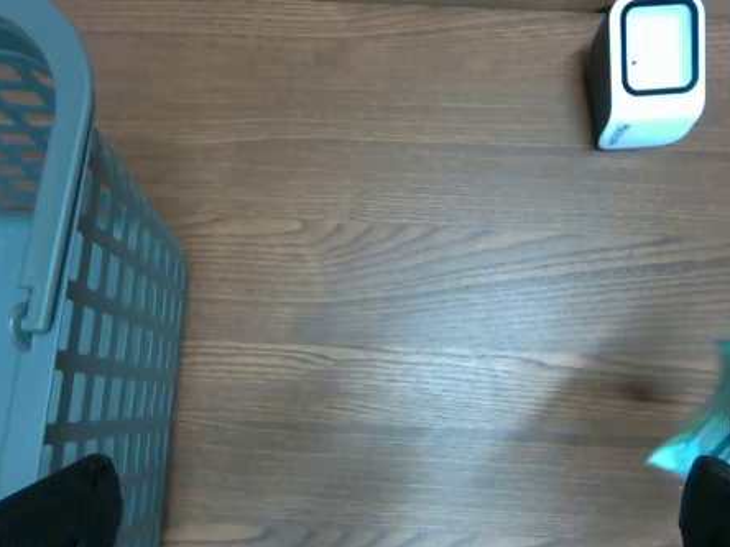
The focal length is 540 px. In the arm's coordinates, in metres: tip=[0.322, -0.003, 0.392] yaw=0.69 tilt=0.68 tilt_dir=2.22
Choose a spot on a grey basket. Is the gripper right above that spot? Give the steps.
Grey basket: at (25, 263)
Going straight down, the gripper lands at: (375, 432)
Error right in the image ≈ -0.150 m
Error up in the image ≈ 0.073 m
Image right, in the arm's axes = (cos(yaw), sin(yaw)) = (cos(0.69), sin(0.69)) = (0.771, 0.637)
Image up, in the arm's axes = (-sin(yaw), cos(yaw)) = (-0.637, 0.771)
Move = error right × image right + error up × image up = -0.150 × (0.771, 0.637) + 0.073 × (-0.637, 0.771) = (-0.162, -0.039) m
Target = tip + move = (0.322, -0.003) + (-0.162, -0.039) = (0.160, -0.042) m
Length of the move = √((-0.162)² + (-0.039)²) = 0.167 m
Lined up (within 0.02 m)? 0.167 ≥ 0.02, so no
